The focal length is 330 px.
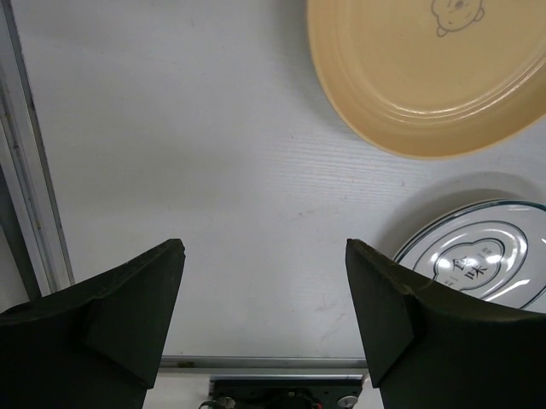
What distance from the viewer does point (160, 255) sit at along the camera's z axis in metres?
0.122

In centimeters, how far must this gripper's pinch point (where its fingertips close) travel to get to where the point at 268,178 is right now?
12.3

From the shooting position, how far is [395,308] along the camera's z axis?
0.088 meters

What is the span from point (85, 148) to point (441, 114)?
25.9 cm

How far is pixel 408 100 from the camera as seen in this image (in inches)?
9.20

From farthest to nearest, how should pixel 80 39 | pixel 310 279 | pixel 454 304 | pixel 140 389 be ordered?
1. pixel 310 279
2. pixel 80 39
3. pixel 140 389
4. pixel 454 304

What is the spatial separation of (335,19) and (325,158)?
0.316ft

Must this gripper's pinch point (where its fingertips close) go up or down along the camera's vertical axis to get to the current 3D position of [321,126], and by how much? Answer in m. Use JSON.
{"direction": "up", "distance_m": 0.077}

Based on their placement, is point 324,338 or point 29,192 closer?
point 29,192

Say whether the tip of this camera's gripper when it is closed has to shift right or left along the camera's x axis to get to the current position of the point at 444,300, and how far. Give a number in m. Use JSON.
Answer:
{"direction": "right", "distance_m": 0.045}

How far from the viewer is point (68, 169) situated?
9.77 inches

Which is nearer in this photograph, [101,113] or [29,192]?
[101,113]

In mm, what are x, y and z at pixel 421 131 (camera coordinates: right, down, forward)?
(105, -56, 237)

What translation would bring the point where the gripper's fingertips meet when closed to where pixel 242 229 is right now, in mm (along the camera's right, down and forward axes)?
(-23, 2, 142)

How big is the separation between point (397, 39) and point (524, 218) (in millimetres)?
211

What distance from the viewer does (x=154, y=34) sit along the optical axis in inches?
8.01

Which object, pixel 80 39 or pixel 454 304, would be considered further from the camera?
pixel 80 39

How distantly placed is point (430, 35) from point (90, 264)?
325mm

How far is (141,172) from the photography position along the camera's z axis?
10.00 inches

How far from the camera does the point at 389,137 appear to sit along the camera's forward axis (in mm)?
231

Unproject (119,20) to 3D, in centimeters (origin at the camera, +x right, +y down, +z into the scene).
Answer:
(-9.3, -11.3, 19.8)

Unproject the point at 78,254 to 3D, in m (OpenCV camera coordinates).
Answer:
(-0.174, 0.040, 0.293)

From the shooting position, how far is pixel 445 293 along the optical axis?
0.083 m

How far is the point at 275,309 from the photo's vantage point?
13.92 inches

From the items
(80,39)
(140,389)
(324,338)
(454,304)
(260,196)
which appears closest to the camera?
(454,304)

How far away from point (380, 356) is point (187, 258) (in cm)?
23.3

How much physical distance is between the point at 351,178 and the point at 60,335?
0.236 meters
